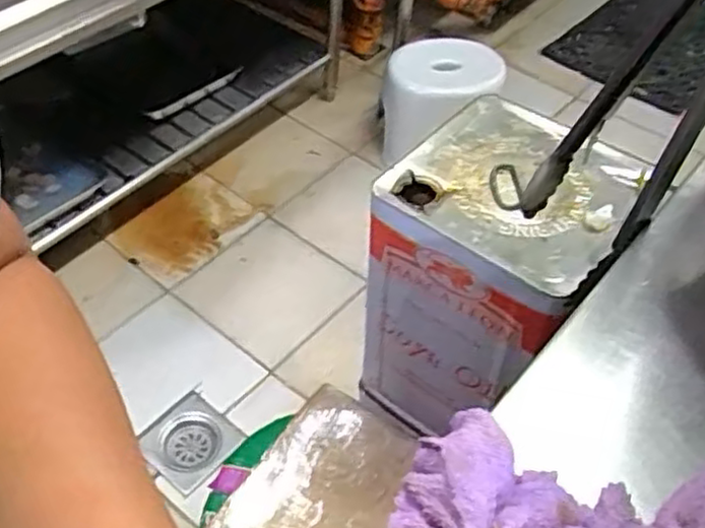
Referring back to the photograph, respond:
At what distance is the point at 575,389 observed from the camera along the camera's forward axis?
0.45m

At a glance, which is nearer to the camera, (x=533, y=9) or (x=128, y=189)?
(x=128, y=189)

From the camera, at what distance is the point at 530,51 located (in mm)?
2120

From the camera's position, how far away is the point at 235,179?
176.4 centimetres

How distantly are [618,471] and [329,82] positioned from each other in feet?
5.30

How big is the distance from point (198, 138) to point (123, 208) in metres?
0.23

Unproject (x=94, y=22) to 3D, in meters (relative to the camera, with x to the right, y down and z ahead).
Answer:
(-0.417, -0.391, 1.200)

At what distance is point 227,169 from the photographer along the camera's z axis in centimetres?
177.9

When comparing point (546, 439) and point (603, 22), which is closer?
point (546, 439)

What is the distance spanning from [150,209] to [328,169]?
431 mm

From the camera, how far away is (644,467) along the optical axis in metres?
0.41

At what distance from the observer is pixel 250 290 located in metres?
1.57

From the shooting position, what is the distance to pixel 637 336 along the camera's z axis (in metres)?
0.47

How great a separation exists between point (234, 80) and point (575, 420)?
1.48 m

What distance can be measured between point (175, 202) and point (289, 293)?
1.135 feet

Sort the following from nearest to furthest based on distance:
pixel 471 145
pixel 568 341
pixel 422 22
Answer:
pixel 568 341 < pixel 471 145 < pixel 422 22

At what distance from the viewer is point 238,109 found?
68.29 inches

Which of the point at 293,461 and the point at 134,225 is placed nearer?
the point at 293,461

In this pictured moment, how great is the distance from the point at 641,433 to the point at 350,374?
1041mm

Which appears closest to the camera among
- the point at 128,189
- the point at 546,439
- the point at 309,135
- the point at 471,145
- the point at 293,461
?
the point at 546,439

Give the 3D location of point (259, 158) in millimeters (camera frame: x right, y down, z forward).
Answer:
(-226, -256, 1802)

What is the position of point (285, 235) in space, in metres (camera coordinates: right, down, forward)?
(-0.150, -0.065, 1.666)

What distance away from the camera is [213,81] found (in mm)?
1754
